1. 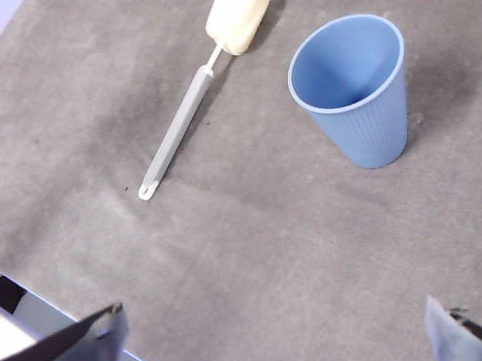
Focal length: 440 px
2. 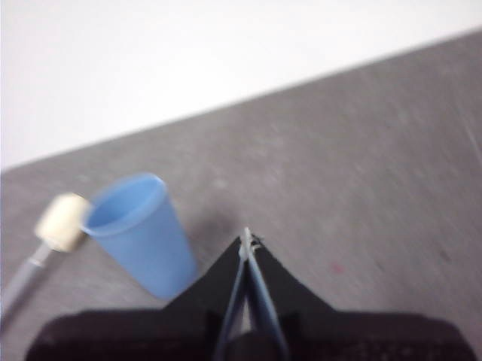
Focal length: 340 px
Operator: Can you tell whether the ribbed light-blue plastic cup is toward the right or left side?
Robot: left
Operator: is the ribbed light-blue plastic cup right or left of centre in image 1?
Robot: right
